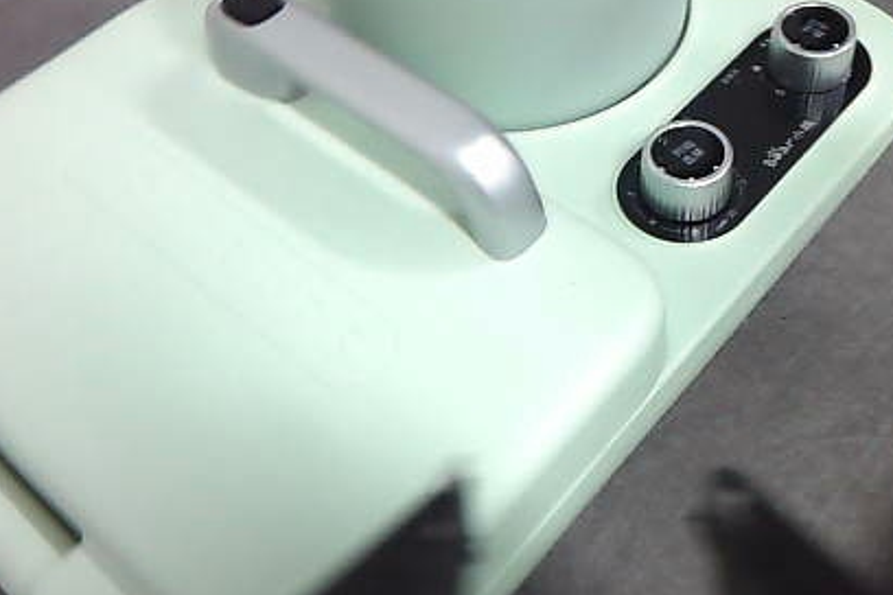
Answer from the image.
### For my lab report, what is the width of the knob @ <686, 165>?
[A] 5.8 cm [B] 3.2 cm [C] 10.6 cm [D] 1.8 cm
B

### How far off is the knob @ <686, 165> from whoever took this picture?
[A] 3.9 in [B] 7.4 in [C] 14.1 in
C

